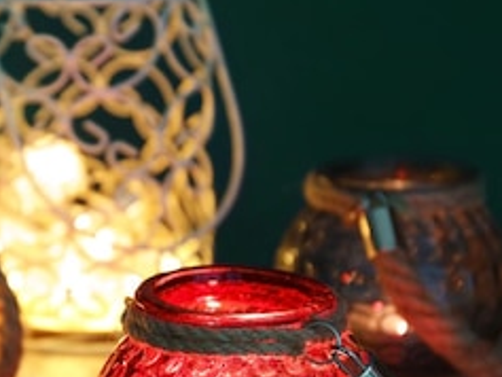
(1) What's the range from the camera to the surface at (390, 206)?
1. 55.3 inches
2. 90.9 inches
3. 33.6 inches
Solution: 3.
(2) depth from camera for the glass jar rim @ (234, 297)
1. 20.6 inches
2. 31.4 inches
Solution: 2.
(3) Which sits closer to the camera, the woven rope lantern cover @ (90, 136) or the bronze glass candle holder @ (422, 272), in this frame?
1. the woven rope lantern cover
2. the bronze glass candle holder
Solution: 2.
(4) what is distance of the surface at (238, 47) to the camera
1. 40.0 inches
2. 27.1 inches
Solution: 1.
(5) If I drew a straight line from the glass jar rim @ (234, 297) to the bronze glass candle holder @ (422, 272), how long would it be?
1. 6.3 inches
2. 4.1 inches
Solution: 2.
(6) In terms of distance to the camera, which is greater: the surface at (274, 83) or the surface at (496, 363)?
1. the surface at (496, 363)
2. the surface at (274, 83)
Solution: 2.
